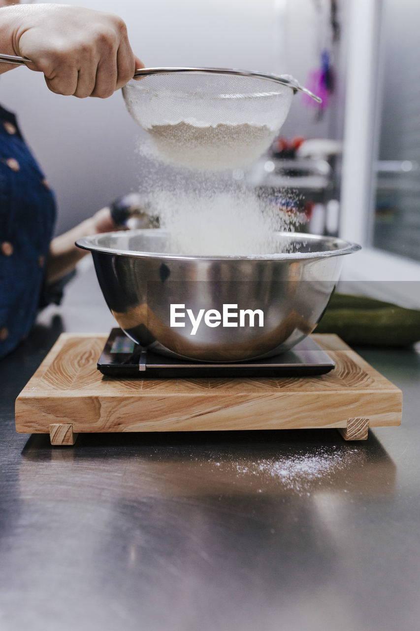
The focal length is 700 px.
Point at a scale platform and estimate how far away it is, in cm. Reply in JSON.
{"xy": [201, 396], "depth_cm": 67.6}
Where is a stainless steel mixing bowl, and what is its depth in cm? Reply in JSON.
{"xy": [214, 288], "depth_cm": 66.1}
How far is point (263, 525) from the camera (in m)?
0.569
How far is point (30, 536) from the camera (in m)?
0.550
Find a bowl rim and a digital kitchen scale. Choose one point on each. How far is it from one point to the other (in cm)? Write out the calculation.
Bowl rim: pixel (292, 256), depth ~ 65.1 cm
Digital kitchen scale: pixel (164, 366), depth ~ 70.7 cm
Offset across the image ~ 16.3 cm
Depth offset = 70.7 - 65.1 = 5.6 cm
Straight-line distance = sqrt(offset across the image**2 + depth offset**2) = sqrt(16.3**2 + 5.6**2) = 17.2 cm
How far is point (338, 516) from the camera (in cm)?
58.2
